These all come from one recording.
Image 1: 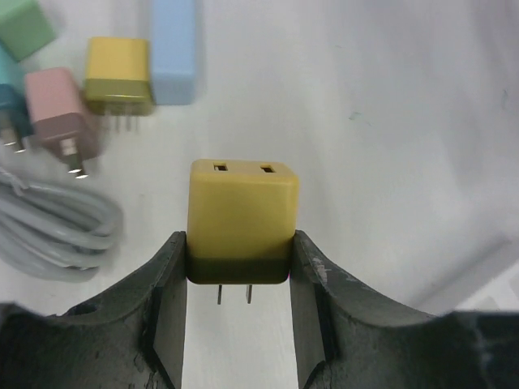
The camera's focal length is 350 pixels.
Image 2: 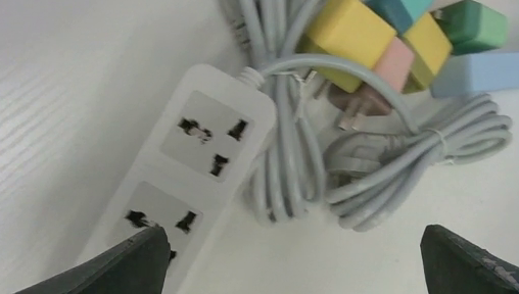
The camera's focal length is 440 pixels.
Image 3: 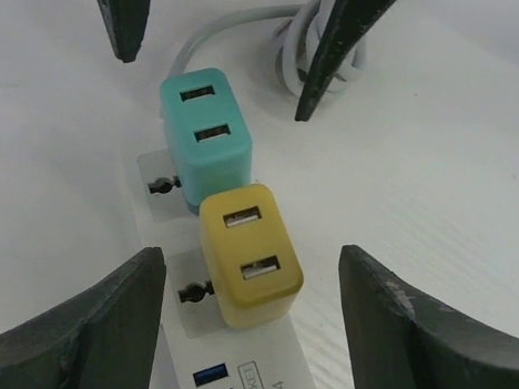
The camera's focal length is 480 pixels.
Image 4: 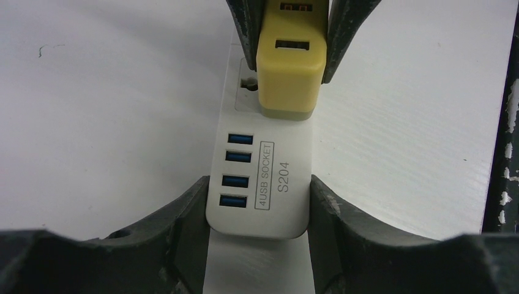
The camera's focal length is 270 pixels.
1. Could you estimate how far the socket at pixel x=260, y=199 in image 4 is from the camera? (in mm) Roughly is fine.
121
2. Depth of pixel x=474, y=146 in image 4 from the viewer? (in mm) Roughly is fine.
172
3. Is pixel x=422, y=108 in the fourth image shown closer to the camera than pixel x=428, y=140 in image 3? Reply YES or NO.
YES
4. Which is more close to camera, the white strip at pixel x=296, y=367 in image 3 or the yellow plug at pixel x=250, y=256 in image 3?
yellow plug
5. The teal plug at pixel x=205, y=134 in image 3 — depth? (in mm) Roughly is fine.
170
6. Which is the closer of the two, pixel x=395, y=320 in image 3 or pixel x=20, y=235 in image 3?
pixel x=395, y=320 in image 3
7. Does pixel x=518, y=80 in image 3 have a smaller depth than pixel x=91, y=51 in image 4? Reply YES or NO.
NO
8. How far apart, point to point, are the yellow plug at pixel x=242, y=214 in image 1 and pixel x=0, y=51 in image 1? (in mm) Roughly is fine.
186
